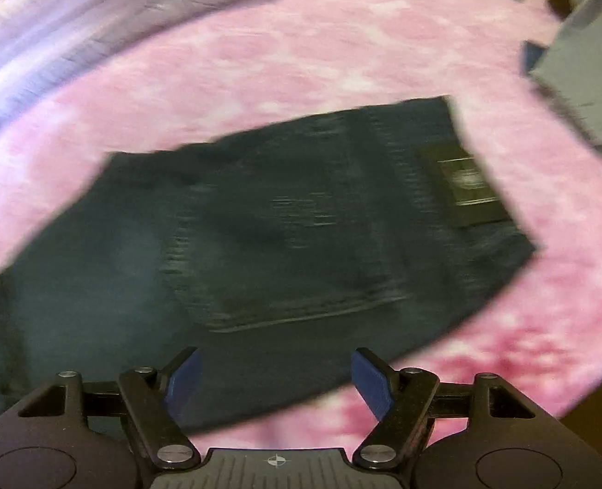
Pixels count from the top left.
Going straight from the point at (207, 346) to the pants at (276, 238) covers 9.7 cm.
From the viewpoint of this photo, the point at (207, 346) is 23.8 cm away.
From the lens, the point at (504, 210) is about 25.7 cm away.
Behind the point at (342, 419), at a greater camera distance, sits the pants at (276, 238), by 5.8 cm.
Relative to the camera, the point at (439, 235) sits at a depth of 24.9 cm.
Looking through the camera, the point at (167, 385) is about 8.4 cm away.
The camera sees the point at (479, 180) at a depth of 27.0 cm.
In this image, the depth of the point at (477, 57) is roughly 39.5 cm.
